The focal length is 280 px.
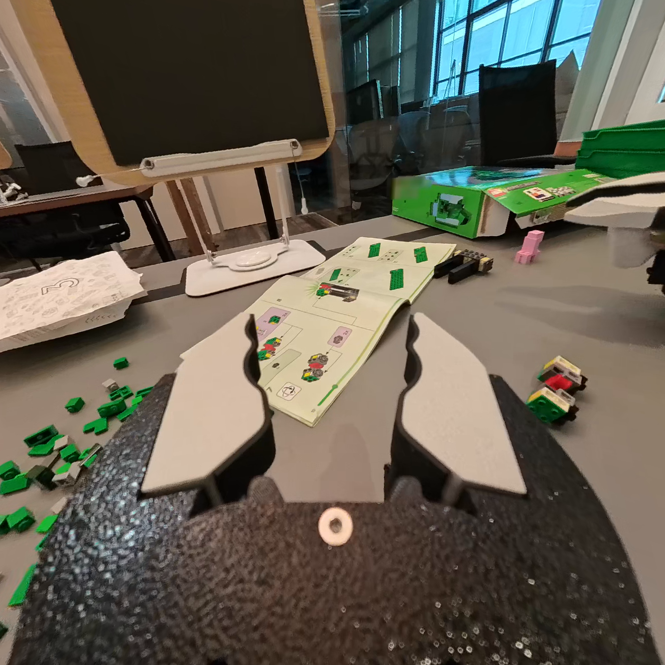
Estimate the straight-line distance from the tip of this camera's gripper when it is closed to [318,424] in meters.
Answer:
0.098

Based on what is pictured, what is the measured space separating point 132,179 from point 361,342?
1.205 feet

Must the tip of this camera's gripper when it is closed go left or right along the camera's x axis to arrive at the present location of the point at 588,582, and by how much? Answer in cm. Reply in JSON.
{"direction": "right", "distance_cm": 4.3}

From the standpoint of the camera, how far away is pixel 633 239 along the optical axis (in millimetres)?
225

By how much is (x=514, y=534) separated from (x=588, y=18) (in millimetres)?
5463

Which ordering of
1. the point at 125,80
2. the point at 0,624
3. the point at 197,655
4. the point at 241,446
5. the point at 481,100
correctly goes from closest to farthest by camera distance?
the point at 197,655 → the point at 241,446 → the point at 0,624 → the point at 125,80 → the point at 481,100

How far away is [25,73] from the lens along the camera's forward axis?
97.15 inches

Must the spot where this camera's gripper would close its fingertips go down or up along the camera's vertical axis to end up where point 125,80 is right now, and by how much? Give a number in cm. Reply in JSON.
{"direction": "up", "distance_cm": 29.3}

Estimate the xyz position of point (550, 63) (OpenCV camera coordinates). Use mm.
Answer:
(939, -1159, 1201)

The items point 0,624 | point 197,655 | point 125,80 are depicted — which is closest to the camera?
point 197,655

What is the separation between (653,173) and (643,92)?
14.768ft

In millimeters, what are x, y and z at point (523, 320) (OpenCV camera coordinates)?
(191, -12, 279)

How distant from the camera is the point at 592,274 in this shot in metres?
0.336

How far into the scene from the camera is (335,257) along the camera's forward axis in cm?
47.6

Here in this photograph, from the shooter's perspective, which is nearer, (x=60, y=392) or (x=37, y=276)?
(x=60, y=392)

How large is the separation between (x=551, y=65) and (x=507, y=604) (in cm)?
190.3

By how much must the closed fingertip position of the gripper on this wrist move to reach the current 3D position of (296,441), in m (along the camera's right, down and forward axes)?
(-0.026, 0.085, 0.051)

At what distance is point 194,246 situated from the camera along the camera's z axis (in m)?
2.326

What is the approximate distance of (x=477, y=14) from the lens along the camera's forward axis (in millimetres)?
4154

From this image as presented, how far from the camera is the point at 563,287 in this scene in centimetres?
31.9

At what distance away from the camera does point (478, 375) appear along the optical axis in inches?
3.51

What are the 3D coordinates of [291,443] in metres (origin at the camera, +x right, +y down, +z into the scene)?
(-0.029, 0.077, 0.194)

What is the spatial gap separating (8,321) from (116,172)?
215 mm

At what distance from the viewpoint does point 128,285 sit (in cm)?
35.7

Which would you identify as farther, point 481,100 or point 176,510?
point 481,100

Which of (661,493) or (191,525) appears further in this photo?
(661,493)

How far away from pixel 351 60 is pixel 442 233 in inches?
237.22
